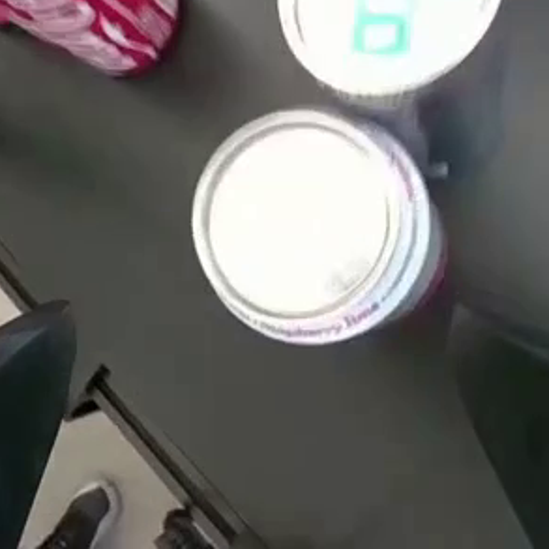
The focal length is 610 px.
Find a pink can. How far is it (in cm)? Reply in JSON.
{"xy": [313, 225], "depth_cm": 16.1}
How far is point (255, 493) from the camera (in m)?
0.283
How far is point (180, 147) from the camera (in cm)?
31.8
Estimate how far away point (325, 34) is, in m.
0.151
